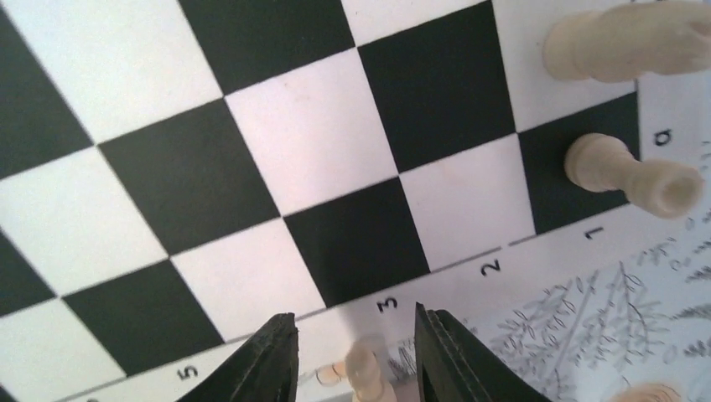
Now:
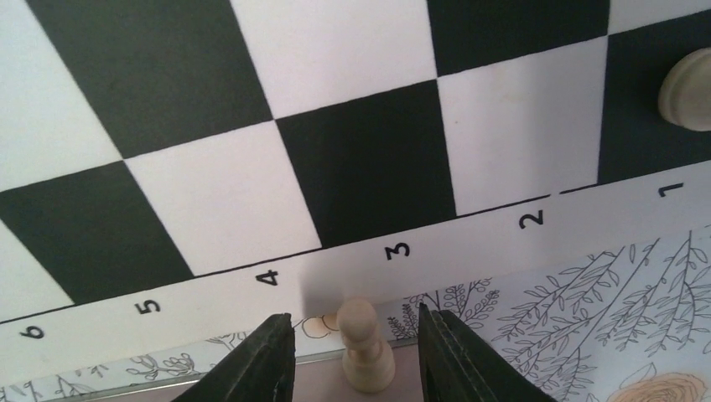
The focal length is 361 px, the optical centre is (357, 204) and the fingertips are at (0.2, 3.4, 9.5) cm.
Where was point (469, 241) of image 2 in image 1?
[444, 290]
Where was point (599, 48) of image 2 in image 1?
[513, 142]
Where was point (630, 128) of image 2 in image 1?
[550, 193]
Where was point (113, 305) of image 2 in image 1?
[158, 374]
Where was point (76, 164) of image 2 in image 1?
[133, 264]
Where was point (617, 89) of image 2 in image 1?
[533, 167]
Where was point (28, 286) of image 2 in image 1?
[91, 365]
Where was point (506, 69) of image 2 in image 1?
[447, 163]
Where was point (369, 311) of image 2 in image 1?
[370, 356]
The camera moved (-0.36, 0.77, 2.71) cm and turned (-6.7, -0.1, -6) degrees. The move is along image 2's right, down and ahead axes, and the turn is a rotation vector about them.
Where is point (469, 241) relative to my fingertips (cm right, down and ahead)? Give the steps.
Match in image 1: (444, 290)
Lens distortion: small
Corrected for the turn = (444, 290) rotated by (6.7, 0.1, 6) degrees = (436, 255)
Disparity in x = 436 - 469 = -33 px
Pixels from centre = 436 - 357 = 79 px
Depth = (focal length * move right - pixels from centre * move ahead) / disparity = (361 * (-0.36) - 79 * 2.71) / (-33) = (-129.96 - 214.09) / (-33) = -344.05 / (-33) = 10.4 cm
Right of the camera = (x - centre x) * depth / focal length = (469 - 357) * 10.4 / 361 = 3.2 cm
Down from the camera = (y - centre y) * depth / focal length = (241 - 204) * 10.4 / 361 = 1.1 cm
Offset = (right, down, depth) - fingertips = (3.2, 1.1, 10.4) - (0.2, 3.4, 9.5) = (3.0, -2.3, 0.9) cm
Is that point where the fingertips would close? no
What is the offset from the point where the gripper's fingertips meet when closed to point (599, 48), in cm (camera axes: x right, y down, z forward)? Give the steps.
Match in image 1: (513, 142)
Lens distortion: small
Corrected for the turn = (513, 142) rotated by (6.7, 0.1, 6) degrees = (526, 115)
Disparity in x = 526 - 599 = -73 px
Pixels from centre = 526 - 357 = 169 px
Depth = (focal length * move right - pixels from centre * move ahead) / disparity = (361 * (-0.36) - 169 * 2.71) / (-73) = (-129.96 - 457.99) / (-73) = -587.95 / (-73) = 8.1 cm
Right of the camera = (x - centre x) * depth / focal length = (599 - 357) * 8.1 / 361 = 5.4 cm
Down from the camera = (y - centre y) * depth / focal length = (48 - 204) * 8.1 / 361 = -3.5 cm
Offset = (right, down, depth) - fingertips = (5.4, -3.5, 8.1) - (0.2, 3.4, 9.5) = (5.2, -6.9, -1.4) cm
Is that point where the fingertips would close? no
